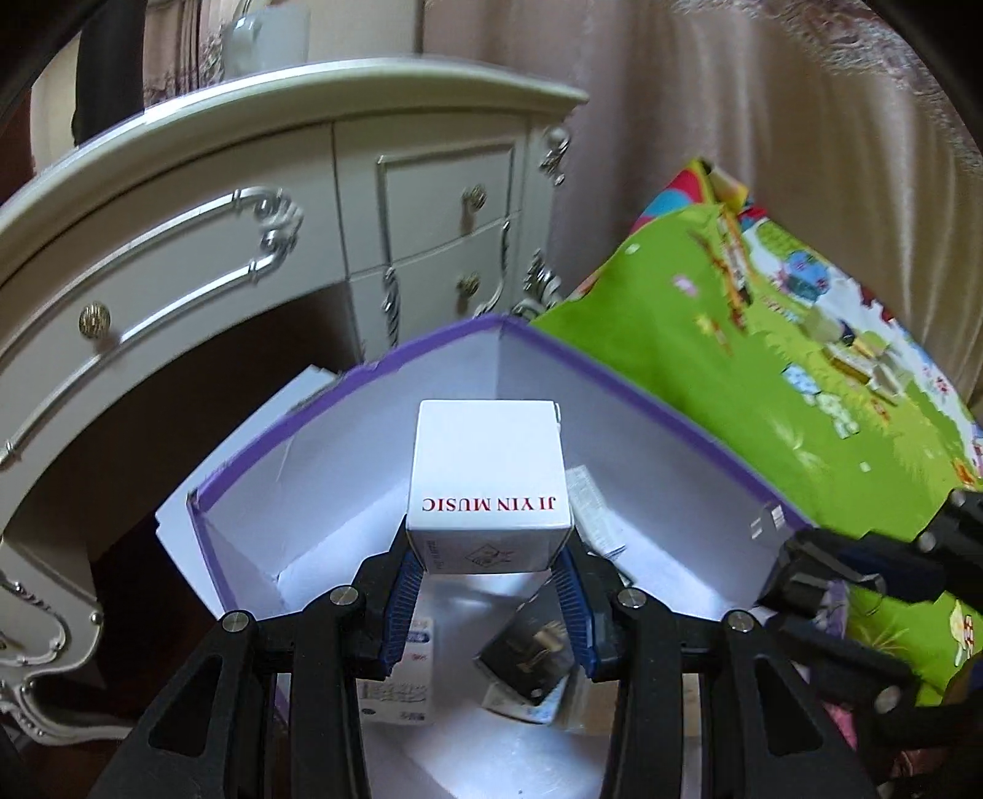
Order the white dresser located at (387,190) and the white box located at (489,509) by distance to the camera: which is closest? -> The white box.
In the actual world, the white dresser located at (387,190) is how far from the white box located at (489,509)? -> 12.0 inches.
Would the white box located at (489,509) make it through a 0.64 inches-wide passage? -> No.
